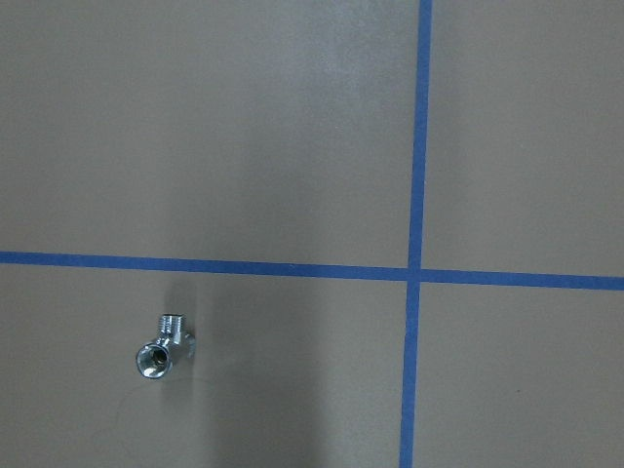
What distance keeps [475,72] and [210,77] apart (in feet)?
0.703

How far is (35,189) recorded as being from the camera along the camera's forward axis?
0.376 m

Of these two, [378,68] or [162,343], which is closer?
[162,343]

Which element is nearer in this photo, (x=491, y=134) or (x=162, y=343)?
(x=162, y=343)

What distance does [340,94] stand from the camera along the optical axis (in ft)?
1.197

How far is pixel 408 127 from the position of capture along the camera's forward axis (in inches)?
14.19

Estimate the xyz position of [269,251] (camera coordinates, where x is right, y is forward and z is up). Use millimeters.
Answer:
(-33, 362, -14)

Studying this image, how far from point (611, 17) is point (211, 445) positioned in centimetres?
46.5

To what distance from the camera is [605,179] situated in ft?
1.148

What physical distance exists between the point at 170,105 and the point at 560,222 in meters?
0.325

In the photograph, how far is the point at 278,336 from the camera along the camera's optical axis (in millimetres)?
359

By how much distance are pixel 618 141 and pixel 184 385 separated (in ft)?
1.286

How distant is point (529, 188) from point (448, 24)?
14.6 centimetres

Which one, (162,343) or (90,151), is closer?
(162,343)

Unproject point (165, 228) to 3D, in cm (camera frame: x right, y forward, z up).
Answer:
(-11.9, 36.8, 0.4)

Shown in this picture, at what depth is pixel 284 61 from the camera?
1.210ft

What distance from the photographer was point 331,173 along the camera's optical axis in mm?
362

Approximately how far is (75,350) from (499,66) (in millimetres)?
411

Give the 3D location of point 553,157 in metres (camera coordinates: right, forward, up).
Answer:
(0.190, 0.353, 0.059)

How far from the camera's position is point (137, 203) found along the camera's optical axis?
37.0 cm

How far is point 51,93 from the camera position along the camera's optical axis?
37.9 centimetres
